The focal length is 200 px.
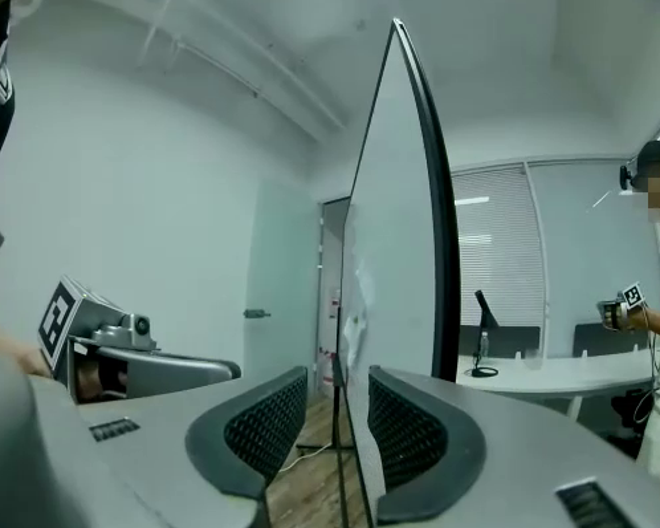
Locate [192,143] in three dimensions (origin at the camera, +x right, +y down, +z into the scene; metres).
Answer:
(-1.150, -1.000, 1.355)

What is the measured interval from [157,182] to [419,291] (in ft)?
5.868

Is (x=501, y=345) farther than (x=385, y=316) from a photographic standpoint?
Yes

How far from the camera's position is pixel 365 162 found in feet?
1.733

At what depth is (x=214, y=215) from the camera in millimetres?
1510

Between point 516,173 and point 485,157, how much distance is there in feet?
0.987

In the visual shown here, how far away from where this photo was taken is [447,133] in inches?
62.26

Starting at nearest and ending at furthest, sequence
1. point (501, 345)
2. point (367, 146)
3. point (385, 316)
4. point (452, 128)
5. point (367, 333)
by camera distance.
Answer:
point (385, 316) → point (367, 333) → point (367, 146) → point (501, 345) → point (452, 128)

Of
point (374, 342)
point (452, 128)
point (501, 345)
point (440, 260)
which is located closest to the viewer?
point (440, 260)

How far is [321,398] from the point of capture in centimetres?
208.0

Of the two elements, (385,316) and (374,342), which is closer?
(385,316)

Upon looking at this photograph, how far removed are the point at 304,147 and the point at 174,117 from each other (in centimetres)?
153.7

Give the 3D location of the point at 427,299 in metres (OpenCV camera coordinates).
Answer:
(0.086, 0.031, 0.164)

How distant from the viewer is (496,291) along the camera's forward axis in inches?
50.87

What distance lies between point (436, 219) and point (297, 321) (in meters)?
2.058

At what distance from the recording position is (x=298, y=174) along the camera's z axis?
227.7 centimetres

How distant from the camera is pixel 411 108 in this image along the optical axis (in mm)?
190

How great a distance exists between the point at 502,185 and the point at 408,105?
179.1cm

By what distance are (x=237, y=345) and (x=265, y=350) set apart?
0.917 feet

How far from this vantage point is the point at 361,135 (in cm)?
212.3

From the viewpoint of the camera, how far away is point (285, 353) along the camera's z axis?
75.25 inches

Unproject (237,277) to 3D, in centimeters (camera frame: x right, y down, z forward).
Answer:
(-79.2, 11.8, 164.4)

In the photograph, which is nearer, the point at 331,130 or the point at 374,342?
the point at 374,342
